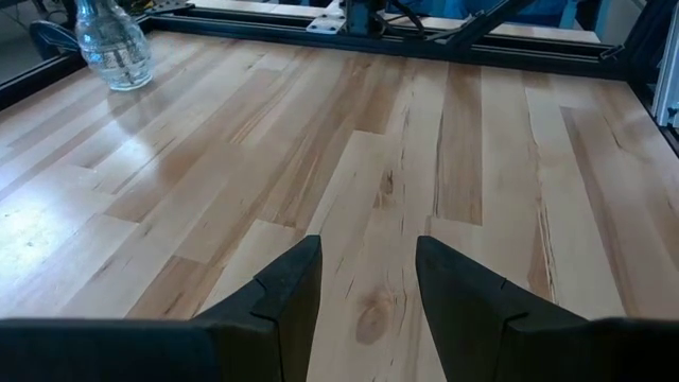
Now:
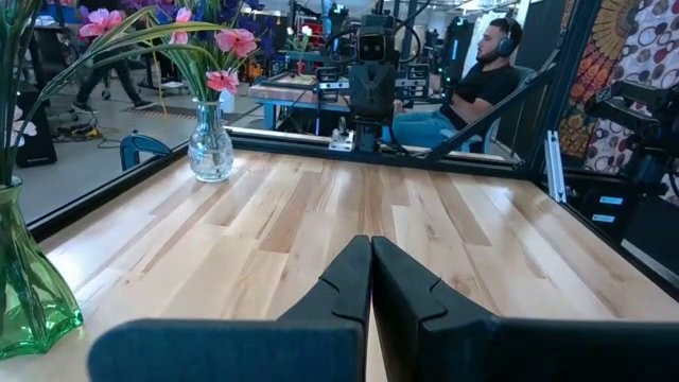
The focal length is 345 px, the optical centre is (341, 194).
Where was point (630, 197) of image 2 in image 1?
out of view
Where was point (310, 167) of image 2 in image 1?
[272, 61]
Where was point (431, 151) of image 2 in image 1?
[460, 30]
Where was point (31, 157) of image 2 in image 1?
hidden
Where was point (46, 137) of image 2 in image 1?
hidden
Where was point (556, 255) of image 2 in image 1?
[605, 253]
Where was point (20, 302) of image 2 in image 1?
out of view
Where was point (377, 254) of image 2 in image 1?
on the gripper
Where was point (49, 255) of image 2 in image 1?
out of view
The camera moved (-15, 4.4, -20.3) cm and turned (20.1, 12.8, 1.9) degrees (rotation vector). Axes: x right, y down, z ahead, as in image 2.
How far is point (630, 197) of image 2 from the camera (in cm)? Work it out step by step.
In image 1: out of view, so can't triangulate
Depth ≈ 71.8 cm
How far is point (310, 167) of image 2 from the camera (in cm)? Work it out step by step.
In image 1: (272, 61)
Lens distortion: small
Without the rotation = (272, 61) rotated by (-20.1, -12.8, -1.9) degrees = (191, 188)
Parallax in x = 191 − 310 = -119 px
Pixels from centre = 191 − 341 = -150 px
Depth = (focal length × move right − pixels from centre × move ahead) / parallax = (345 × (-15) − (-150) × (-20.3)) / (-119) = (-5175 − 3045) / (-119) = -8220 / (-119) = 69.1 cm
